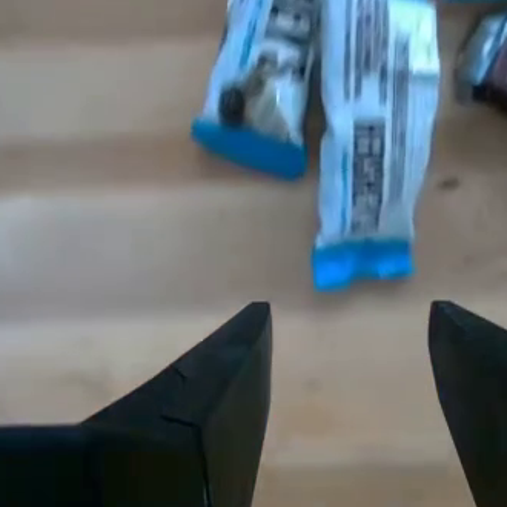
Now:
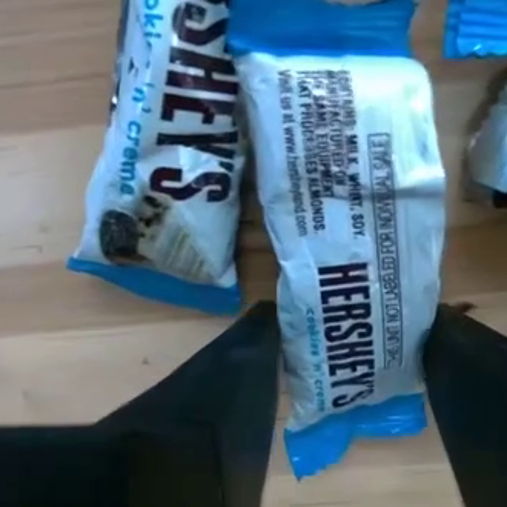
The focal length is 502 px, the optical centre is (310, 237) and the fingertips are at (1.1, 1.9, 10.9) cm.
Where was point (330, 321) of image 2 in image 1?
[357, 164]
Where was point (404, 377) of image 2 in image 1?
[401, 219]
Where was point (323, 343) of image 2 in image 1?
[350, 179]
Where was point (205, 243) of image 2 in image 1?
[286, 111]
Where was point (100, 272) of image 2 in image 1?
[214, 133]
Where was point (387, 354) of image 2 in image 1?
[392, 195]
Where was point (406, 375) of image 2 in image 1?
[402, 218]
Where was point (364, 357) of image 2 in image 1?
[376, 194]
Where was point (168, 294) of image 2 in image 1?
[254, 153]
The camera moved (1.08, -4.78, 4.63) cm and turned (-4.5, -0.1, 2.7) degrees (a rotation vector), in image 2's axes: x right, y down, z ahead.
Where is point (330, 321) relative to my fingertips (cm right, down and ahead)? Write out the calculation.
Same point in image 1: (357, 164)
Lens distortion: small
With the camera's turn undone = (357, 164) rotated by (4.5, 0.1, -2.7) degrees = (354, 121)
Disparity in y = 121 − 321 = -200 px
Pixels from centre = 121 − 237 = -116 px
Depth = (focal length × move down − pixels from centre × move ahead) ÷ disparity = (502 × (-4.78) − (-116) × 4.63) ÷ (-200) = (-2399.56 − (-537.08)) ÷ (-200) = -1862.48 ÷ (-200) = 9.3 cm
Right of the camera = (x − centre x) × depth ÷ focal length = (330 − 310) × 9.3 ÷ 502 = 0.4 cm
Down from the camera = (y − centre y) × depth ÷ focal length = (321 − 237) × 9.3 ÷ 502 = 1.6 cm
From the fingertips = (right, down, depth) − fingertips = (0.4, 1.6, 9.3) − (1.1, 1.9, 10.9) = (-0.7, -0.3, -1.6) cm
Is that point where the fingertips would close? yes
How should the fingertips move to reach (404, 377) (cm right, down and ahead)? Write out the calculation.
Same point in image 1: (401, 219)
Lens distortion: small
With the camera's turn undone = (401, 219) rotated by (4.5, 0.1, -2.7) degrees = (401, 175)
Disparity in y = 175 − 377 = -202 px
Pixels from centre = 175 − 237 = -62 px
Depth = (focal length × move down − pixels from centre × move ahead) ÷ disparity = (502 × (-4.78) − (-62) × 4.63) ÷ (-202) = (-2399.56 − (-287.06)) ÷ (-202) = -2112.5 ÷ (-202) = 10.5 cm
Right of the camera = (x − centre x) × depth ÷ focal length = (404 − 310) × 10.5 ÷ 502 = 2.0 cm
Down from the camera = (y − centre y) × depth ÷ focal length = (377 − 237) × 10.5 ÷ 502 = 2.9 cm
From the fingertips = (right, down, depth) − fingertips = (2.0, 2.9, 10.5) − (1.1, 1.9, 10.9) = (0.9, 1.0, -0.4) cm
Is that point where the fingertips would close? yes
